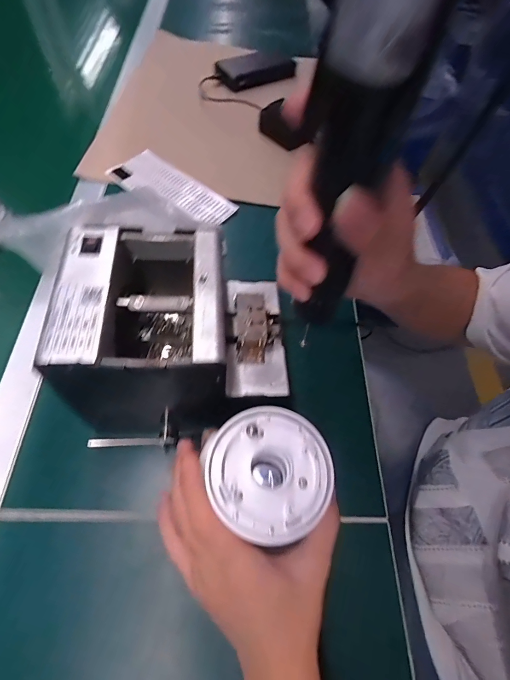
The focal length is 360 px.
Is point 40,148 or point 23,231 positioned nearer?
point 23,231

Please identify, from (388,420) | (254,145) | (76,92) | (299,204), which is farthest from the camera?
(76,92)

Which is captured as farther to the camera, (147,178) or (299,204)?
(147,178)

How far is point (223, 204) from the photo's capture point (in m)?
0.516

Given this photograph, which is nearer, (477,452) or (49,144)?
(477,452)

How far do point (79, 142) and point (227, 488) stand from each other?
6.743 feet

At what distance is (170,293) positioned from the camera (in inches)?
13.35

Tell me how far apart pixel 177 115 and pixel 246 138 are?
0.182 metres

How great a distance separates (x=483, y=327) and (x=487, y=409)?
8.5 cm

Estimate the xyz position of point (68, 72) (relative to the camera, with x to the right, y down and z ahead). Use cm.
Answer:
(-76.3, -109.6, 147.8)

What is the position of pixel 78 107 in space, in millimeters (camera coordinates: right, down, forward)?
(-799, -1048, 1633)

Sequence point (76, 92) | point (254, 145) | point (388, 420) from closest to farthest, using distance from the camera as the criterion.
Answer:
1. point (388, 420)
2. point (254, 145)
3. point (76, 92)

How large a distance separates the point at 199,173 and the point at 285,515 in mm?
1024

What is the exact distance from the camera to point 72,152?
1793 millimetres

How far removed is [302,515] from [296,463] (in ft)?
0.099

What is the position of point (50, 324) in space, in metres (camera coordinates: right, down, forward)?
(-0.137, -0.010, 0.242)

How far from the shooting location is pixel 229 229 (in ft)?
1.674

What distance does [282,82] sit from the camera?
68.6 centimetres

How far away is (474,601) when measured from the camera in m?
0.342

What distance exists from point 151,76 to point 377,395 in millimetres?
854

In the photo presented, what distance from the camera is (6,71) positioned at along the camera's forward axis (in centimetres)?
141.3

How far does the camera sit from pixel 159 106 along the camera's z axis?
2.920ft

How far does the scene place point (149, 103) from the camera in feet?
2.901
